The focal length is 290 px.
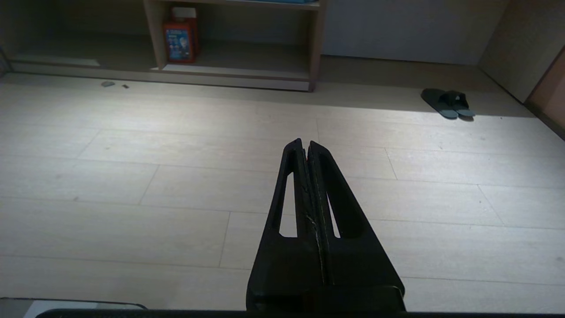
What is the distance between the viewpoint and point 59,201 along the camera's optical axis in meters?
0.897

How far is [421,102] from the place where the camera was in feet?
5.047

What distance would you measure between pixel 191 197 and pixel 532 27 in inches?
76.19

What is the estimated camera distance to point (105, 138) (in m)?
1.138

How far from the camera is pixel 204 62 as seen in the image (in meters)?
1.574

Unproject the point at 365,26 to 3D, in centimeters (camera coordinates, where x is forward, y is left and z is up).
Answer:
(181.1, -51.4, 84.5)

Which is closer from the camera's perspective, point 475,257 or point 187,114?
point 475,257

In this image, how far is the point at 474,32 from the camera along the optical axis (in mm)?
1817

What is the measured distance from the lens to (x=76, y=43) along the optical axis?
5.427ft

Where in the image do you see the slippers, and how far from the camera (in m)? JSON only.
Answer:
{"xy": [445, 101], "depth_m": 1.511}

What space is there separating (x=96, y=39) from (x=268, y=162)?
1.447m

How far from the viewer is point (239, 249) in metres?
0.814

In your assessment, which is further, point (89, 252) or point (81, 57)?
point (81, 57)

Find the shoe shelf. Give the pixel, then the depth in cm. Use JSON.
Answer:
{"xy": [247, 62], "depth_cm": 161.0}

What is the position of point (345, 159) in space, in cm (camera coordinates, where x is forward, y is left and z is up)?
(114.0, -24.1, -0.2)

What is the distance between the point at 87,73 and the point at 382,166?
1.548 metres

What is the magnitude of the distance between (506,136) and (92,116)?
6.222 ft

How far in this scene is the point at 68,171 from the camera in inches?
39.10

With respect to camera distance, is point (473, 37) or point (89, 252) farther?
point (473, 37)
